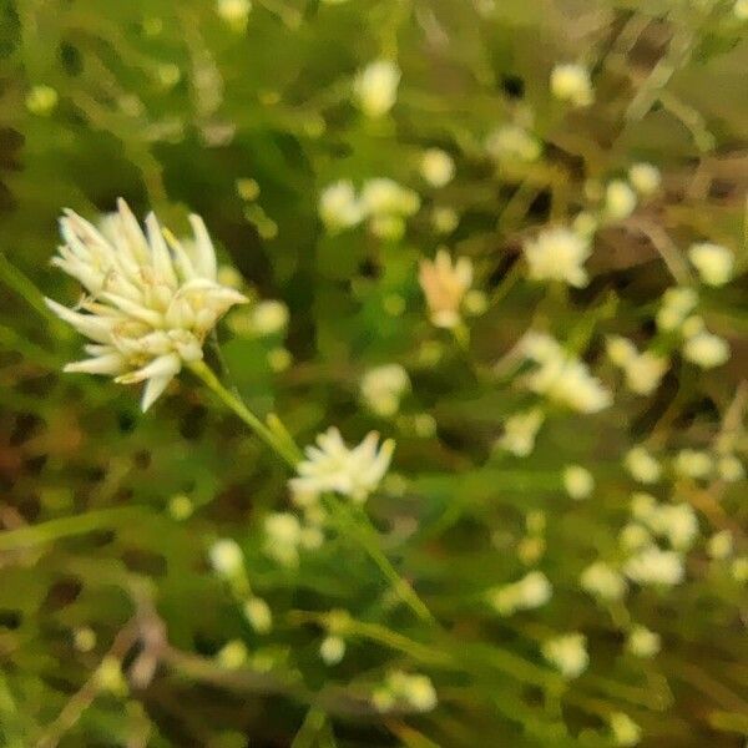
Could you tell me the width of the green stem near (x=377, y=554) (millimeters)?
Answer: 1 mm.
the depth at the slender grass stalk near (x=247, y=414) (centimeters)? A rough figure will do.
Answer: 10 cm.
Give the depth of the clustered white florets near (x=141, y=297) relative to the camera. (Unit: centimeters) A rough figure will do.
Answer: 10 cm.
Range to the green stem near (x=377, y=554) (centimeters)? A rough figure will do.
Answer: 10 cm.
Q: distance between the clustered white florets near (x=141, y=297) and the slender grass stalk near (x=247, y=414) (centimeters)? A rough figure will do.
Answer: 1 cm.
